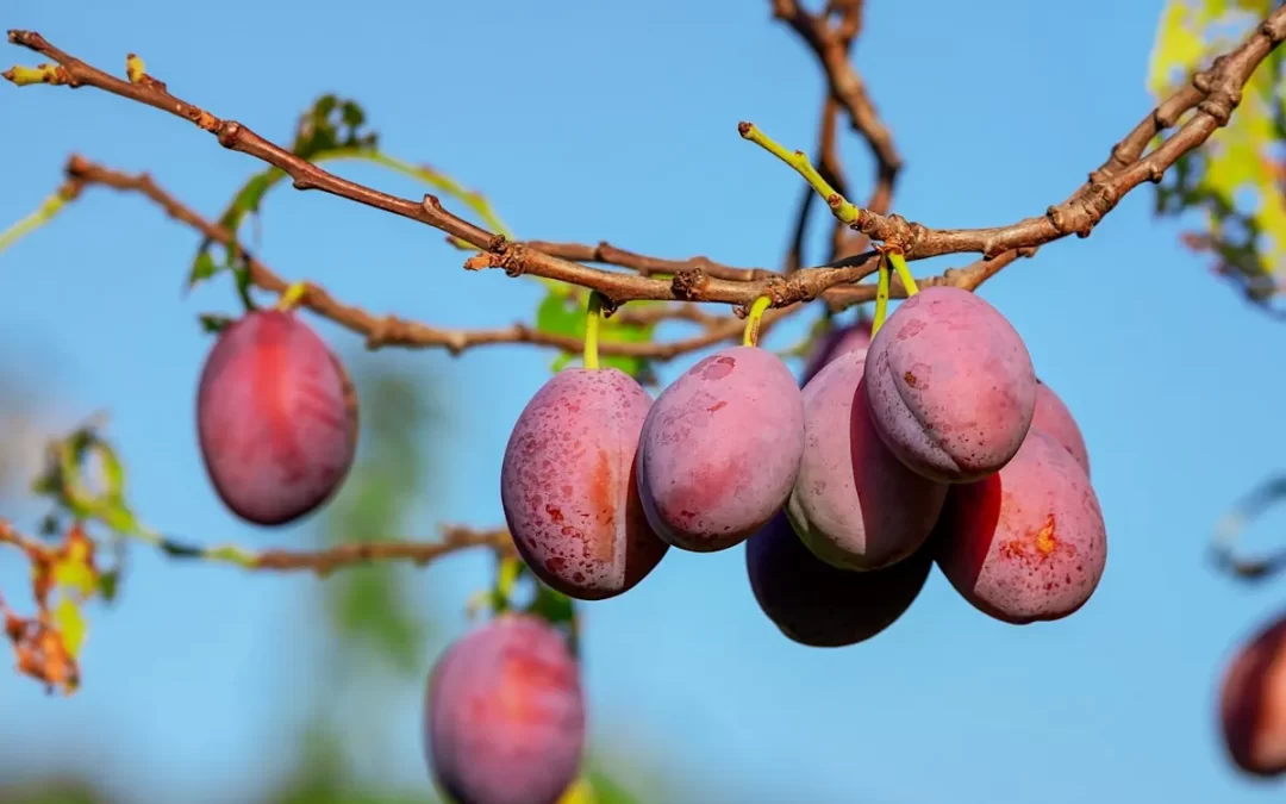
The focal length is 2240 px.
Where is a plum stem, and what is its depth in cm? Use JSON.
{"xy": [804, 172], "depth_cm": 47.1}
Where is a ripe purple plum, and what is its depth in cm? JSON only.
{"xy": [580, 484], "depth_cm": 48.8}
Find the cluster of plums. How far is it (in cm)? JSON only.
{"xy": [819, 478], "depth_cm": 47.9}
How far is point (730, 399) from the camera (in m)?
0.466
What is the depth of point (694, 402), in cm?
46.8
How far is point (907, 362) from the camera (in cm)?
45.9
